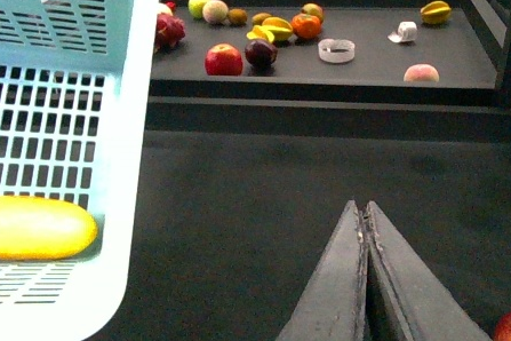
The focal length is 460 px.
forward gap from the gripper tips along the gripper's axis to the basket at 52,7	0.316m
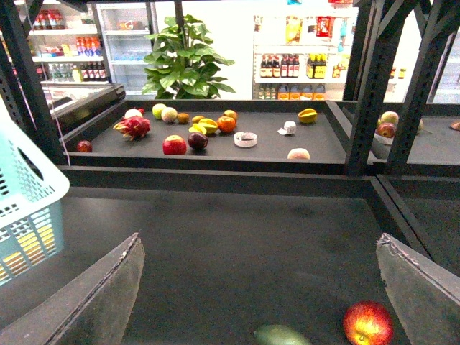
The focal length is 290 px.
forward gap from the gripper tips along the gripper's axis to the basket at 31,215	0.259m
